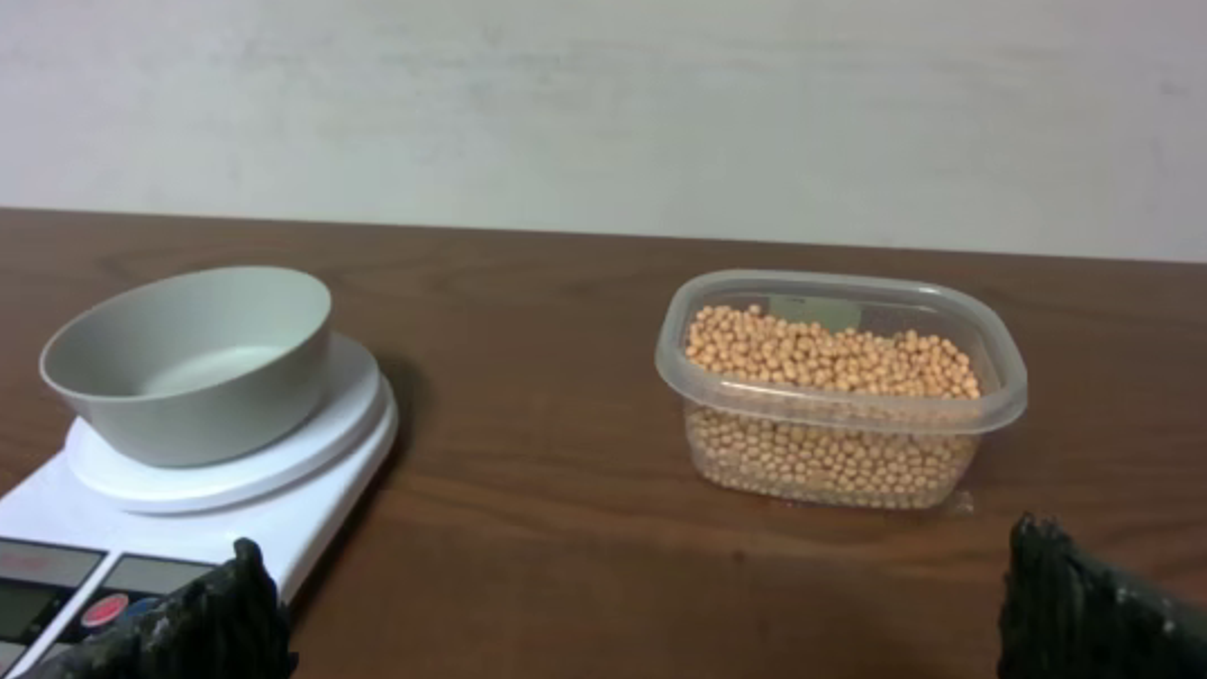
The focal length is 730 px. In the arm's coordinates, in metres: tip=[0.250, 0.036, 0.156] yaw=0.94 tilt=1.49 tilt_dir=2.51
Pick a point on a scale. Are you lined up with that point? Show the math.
Scale: pixel (109, 531)
Going straight down, the gripper lands: below the picture
Gap right in the picture: about -0.220 m
Gap up in the picture: about 0.161 m
Picture right, in the arm's axes = (cos(yaw), sin(yaw)) = (cos(0.94), sin(0.94)) = (0.590, 0.808)
Picture up, in the arm's axes = (-sin(yaw), cos(yaw)) = (-0.808, 0.590)
Move = gap right * picture right + gap up * picture up = -0.220 * (0.590, 0.808) + 0.161 * (-0.808, 0.590) = (-0.260, -0.083) m
New position = tip + move = (0.250, 0.036) + (-0.260, -0.083) = (-0.010, -0.047) m
Distance to move = sqrt((-0.260)^2 + (-0.083)^2) = 0.273 m
Lined up (within 0.02 m)? 0.273 >= 0.02, so no
